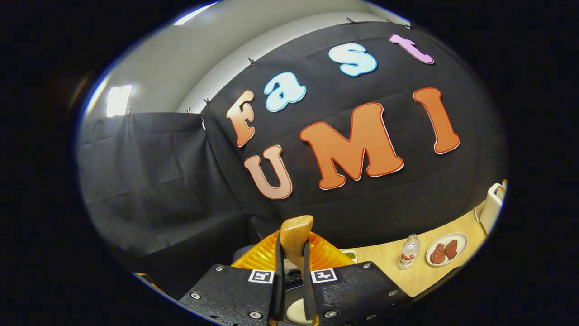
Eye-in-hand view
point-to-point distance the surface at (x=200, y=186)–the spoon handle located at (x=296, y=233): 35.1 inches
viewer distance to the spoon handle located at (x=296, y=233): 4.2 inches
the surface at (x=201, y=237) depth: 24.0 inches
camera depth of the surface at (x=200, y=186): 30.8 inches
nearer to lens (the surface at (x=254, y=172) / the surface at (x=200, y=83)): the surface at (x=254, y=172)
